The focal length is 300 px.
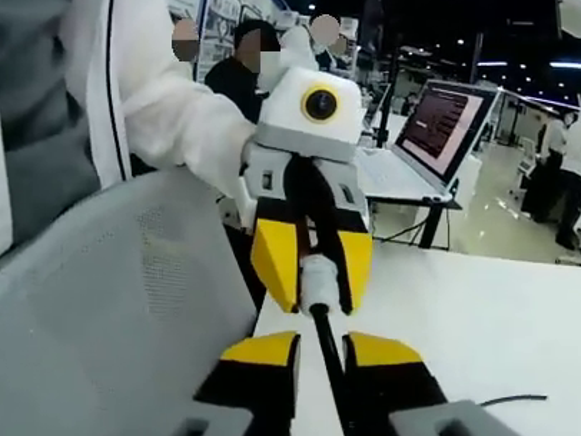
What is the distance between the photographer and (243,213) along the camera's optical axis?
17.6 cm

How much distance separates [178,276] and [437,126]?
2.095 ft

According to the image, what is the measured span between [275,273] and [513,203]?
426.4 centimetres

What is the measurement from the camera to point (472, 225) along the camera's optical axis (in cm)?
264.1

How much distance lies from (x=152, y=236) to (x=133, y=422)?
195 mm

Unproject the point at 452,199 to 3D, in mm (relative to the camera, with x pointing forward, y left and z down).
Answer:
(562, -336, -36)

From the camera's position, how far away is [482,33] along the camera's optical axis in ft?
1.42

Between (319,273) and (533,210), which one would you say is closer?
(319,273)

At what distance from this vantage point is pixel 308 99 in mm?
195

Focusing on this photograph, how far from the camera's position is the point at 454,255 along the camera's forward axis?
0.64 meters

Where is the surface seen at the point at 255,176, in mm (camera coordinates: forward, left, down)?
(192, 23, -26)

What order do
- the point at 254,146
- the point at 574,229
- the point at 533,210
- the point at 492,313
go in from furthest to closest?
the point at 533,210
the point at 574,229
the point at 492,313
the point at 254,146

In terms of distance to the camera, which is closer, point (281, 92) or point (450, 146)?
point (281, 92)

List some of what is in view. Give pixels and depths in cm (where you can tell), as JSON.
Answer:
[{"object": "cable", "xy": [324, 335]}, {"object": "gland", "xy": [315, 279], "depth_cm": 13.8}]

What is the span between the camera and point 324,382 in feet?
1.10

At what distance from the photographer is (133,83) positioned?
279mm

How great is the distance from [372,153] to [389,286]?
0.40 m

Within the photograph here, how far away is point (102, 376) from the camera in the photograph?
0.20m
